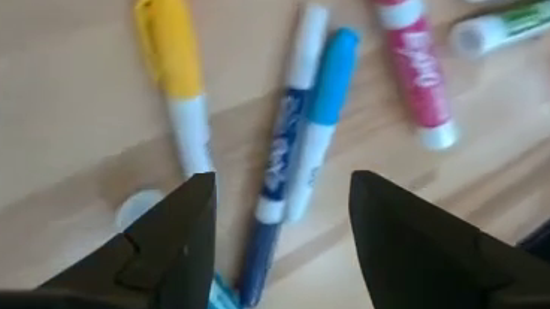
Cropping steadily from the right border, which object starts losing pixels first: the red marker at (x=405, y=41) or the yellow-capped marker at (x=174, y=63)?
The red marker.
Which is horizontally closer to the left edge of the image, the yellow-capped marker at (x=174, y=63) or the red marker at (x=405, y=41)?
The yellow-capped marker.
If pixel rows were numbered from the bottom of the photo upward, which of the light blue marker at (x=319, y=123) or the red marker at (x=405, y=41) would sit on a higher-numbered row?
The red marker.
